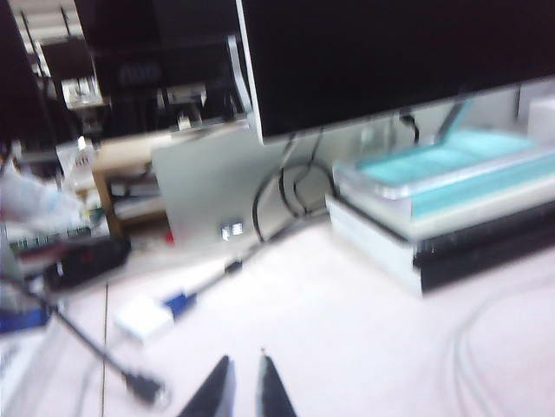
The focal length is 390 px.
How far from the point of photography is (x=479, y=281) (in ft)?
1.424

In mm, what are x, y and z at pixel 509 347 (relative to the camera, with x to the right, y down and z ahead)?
(193, 119, 341)

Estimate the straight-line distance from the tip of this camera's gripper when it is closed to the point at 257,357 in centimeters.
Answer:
29.2

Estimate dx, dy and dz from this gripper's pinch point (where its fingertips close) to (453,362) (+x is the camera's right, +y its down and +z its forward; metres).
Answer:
(0.151, 0.091, 0.238)

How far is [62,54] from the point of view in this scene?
2903mm

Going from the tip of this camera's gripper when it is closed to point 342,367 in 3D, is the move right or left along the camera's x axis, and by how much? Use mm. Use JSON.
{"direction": "right", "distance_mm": 59}

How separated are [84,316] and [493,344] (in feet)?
1.429

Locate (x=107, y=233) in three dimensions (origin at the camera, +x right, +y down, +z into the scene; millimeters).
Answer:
(-263, 35, 585)

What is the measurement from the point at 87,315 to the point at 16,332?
0.072 meters

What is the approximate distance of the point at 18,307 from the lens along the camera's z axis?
45.8 cm

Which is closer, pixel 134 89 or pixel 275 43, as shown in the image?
pixel 275 43

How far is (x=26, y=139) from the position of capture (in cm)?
56.7

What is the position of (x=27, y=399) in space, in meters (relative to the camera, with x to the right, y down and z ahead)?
(-0.231, 0.170, 0.352)

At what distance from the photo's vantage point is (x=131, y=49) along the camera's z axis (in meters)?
0.639

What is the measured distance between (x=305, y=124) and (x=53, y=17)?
15.050 feet

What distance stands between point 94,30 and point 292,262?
18.63 inches

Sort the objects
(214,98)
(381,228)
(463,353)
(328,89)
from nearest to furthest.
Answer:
(463,353), (328,89), (381,228), (214,98)

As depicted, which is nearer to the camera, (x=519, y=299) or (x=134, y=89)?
(x=519, y=299)

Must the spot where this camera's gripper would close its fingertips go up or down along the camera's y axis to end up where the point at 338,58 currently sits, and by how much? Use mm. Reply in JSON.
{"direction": "up", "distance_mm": 192}

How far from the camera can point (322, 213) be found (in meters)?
0.628

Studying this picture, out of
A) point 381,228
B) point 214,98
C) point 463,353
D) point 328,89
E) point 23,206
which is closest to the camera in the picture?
point 463,353

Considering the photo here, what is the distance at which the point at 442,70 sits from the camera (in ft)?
1.494

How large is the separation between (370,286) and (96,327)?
312mm

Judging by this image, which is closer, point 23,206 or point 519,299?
point 519,299

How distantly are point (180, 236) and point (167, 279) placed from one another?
0.286 feet

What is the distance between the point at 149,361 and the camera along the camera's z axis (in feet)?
1.252

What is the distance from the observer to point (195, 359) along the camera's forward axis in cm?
37.8
